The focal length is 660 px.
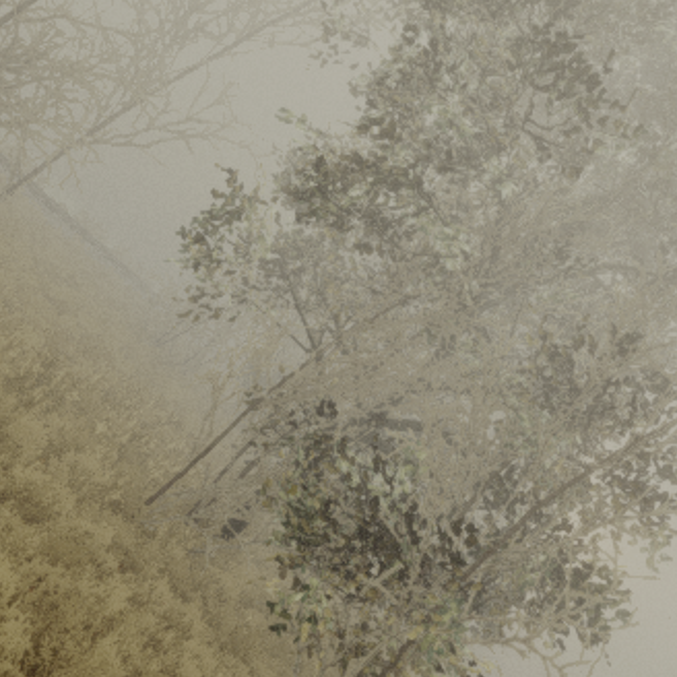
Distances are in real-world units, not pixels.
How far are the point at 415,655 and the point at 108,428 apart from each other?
6762 millimetres

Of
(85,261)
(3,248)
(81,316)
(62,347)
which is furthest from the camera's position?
(85,261)

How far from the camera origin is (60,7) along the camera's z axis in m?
14.1

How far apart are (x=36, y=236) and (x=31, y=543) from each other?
62.4 ft

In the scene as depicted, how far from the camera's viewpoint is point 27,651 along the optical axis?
6.36 m

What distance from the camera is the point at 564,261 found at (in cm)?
1129

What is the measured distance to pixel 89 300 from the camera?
23.5 metres

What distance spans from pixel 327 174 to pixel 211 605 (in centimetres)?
671

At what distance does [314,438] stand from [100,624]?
12.8 feet

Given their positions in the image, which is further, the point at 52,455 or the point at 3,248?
the point at 3,248

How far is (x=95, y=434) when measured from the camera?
1228 centimetres

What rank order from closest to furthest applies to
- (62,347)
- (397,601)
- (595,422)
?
(397,601), (595,422), (62,347)

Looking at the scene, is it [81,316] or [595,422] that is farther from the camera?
[81,316]

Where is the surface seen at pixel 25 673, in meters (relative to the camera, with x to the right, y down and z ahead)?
(-2.60, 2.86, 6.03)

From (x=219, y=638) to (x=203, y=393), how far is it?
20.3 meters

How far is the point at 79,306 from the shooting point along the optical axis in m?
21.7

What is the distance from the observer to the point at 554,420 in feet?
32.7

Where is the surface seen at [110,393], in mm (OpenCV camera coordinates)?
(-5039, 1243, 15863)

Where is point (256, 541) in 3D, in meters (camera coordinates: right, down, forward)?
(-1.37, 3.62, 12.05)

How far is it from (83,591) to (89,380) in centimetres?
766

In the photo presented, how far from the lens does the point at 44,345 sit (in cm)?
1432

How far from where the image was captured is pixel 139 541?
386 inches

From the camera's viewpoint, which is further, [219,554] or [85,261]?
[85,261]
